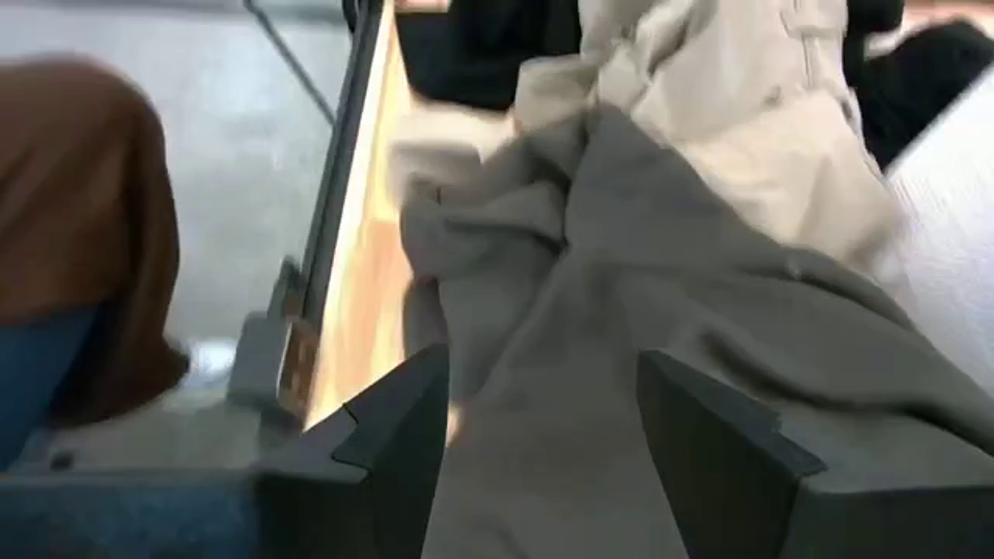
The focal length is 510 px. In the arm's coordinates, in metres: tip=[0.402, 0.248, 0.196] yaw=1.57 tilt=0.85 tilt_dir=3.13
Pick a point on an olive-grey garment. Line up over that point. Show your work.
Olive-grey garment: pixel (598, 326)
Spot straight below the gripper: (519, 460)
Offset right in the picture: about 0.039 m
Offset up in the picture: about 0.060 m
Picture right, in the arm's axes = (cos(yaw), sin(yaw)) = (cos(1.57), sin(1.57)) = (0.001, 1.000)
Picture up, in the arm's axes = (-sin(yaw), cos(yaw)) = (-1.000, 0.001)
Move = offset right * picture right + offset up * picture up = 0.039 * (0.001, 1.000) + 0.060 * (-1.000, 0.001) = (-0.060, 0.039) m
New position = tip + move = (0.402, 0.248) + (-0.060, 0.039) = (0.342, 0.287) m
Length of the move = sqrt((-0.060)^2 + 0.039^2) = 0.072 m
Lined up already (within 0.02 m)? 0.072 >= 0.02, so no
